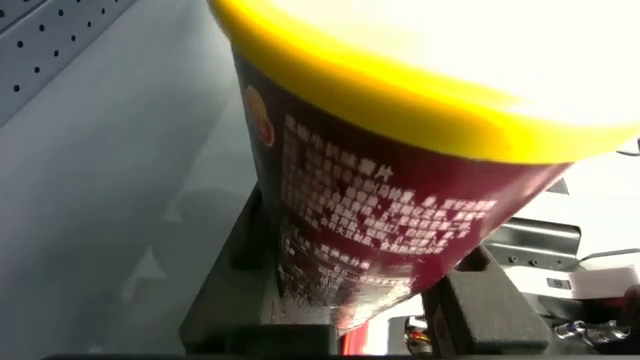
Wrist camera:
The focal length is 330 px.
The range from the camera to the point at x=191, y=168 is 10 inches.
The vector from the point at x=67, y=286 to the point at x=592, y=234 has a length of 21 inches.
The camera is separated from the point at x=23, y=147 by 10 inches.
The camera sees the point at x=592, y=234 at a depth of 16 inches.
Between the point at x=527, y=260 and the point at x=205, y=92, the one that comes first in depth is the point at x=205, y=92.
